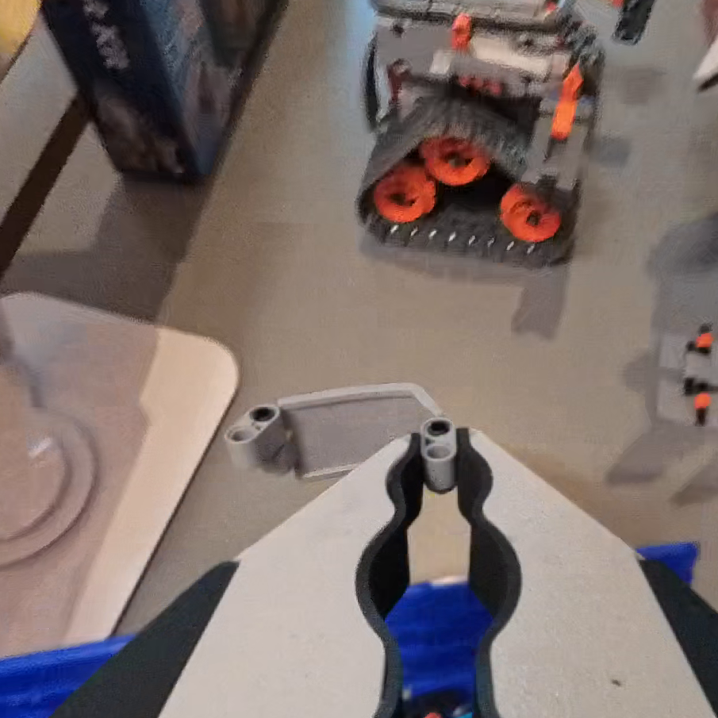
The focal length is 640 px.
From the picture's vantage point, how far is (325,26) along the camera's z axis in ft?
1.819

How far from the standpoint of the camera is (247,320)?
0.399 meters

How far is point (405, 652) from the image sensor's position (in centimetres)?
22.5

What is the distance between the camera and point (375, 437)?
0.150m

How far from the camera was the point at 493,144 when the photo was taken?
0.351 metres

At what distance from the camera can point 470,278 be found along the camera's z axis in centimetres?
39.8

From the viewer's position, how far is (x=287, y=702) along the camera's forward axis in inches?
2.66

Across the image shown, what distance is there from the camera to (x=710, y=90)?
18.55 inches

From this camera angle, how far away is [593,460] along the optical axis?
318 mm
